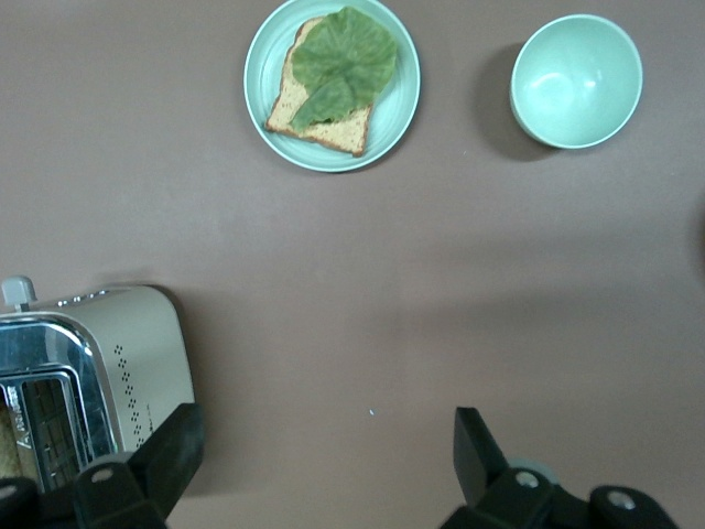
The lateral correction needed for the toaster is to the left.
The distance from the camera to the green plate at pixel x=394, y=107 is 49.6 cm.
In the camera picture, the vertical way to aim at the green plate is up.
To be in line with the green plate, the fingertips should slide 5.5 cm right.
